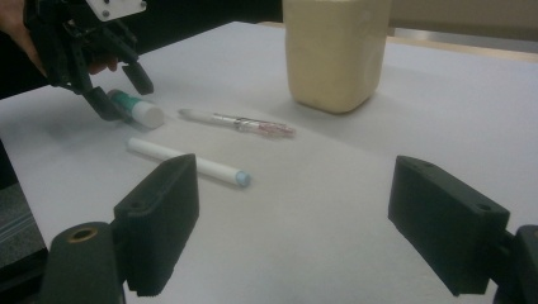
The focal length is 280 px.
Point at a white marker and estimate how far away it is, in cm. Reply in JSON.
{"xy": [222, 172], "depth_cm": 22.8}
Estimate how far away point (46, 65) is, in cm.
26.6
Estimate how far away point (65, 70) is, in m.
0.269
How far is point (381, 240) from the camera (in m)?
0.175
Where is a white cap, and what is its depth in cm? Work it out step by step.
Position in the image: (149, 114)
Edges: (133, 106), (163, 123)
Size in the image = √((163 - 133)² + (123 - 106)²) = 34 px
Actual size ≈ 3.7 cm
Depth = focal length · actual size / size in the image = 280 · 3.7 / 34 = 30.5 cm
